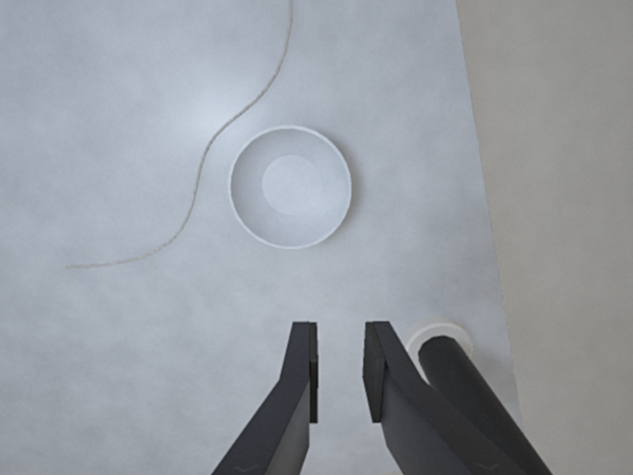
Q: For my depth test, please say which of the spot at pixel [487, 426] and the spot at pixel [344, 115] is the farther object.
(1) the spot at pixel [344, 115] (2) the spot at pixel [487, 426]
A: 1
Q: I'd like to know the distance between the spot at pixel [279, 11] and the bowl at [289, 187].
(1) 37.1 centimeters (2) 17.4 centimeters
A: 2
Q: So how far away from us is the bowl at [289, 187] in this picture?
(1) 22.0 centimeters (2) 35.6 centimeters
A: 2
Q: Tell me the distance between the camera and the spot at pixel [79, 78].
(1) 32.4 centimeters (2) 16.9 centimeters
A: 1
